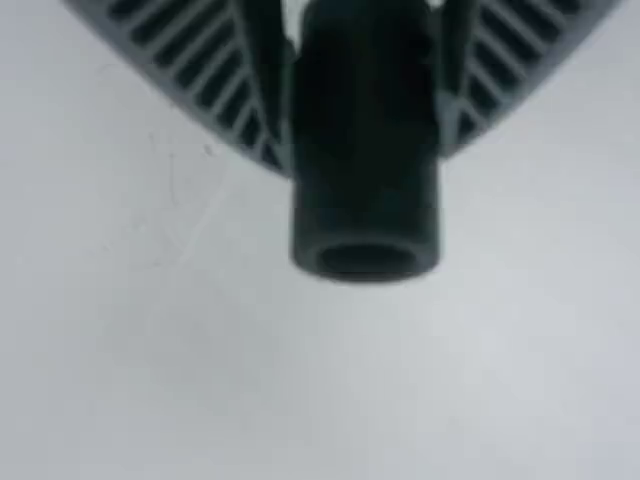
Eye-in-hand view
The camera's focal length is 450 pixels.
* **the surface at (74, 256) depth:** 0.179 meters
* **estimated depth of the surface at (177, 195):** 0.193 meters
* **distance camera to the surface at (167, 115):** 0.199 meters
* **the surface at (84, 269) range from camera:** 0.179 meters
